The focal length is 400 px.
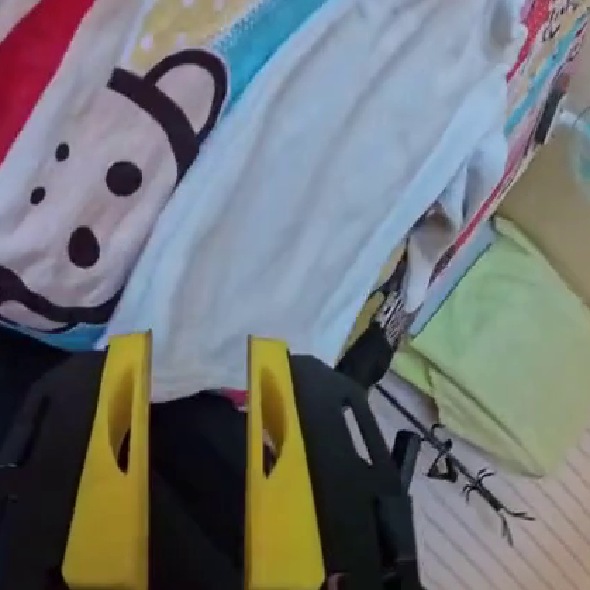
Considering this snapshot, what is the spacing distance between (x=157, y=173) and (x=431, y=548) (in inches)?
92.60

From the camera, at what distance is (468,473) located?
6.282 feet

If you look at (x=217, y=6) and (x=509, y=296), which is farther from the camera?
(x=509, y=296)

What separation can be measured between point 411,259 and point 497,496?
178.6 cm

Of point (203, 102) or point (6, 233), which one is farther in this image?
point (203, 102)

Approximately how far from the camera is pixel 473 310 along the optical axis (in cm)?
187.3

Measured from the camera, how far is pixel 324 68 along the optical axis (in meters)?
0.241

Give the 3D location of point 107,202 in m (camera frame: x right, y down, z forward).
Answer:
(-0.083, -0.045, 0.167)

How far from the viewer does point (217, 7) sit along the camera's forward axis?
16.3 cm

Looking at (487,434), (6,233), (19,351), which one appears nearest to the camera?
(6,233)

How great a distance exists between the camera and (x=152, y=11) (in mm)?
139

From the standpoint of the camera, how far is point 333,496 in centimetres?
7.5

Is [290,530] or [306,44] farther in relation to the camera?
[306,44]

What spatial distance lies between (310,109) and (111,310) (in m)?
0.182

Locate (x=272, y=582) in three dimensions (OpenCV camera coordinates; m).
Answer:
(-0.002, 0.049, 0.058)

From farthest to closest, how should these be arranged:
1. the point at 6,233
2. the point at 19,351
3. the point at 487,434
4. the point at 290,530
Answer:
the point at 487,434 > the point at 19,351 > the point at 6,233 > the point at 290,530

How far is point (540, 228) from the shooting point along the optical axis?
181.0cm

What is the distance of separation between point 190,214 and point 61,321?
0.295ft

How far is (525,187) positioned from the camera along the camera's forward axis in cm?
169.9

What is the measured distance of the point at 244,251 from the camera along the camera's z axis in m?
0.294

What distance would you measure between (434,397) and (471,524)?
2.409 ft

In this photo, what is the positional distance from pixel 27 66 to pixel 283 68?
0.477 feet

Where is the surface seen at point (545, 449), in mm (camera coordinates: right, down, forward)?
(1284, 702, 1717)
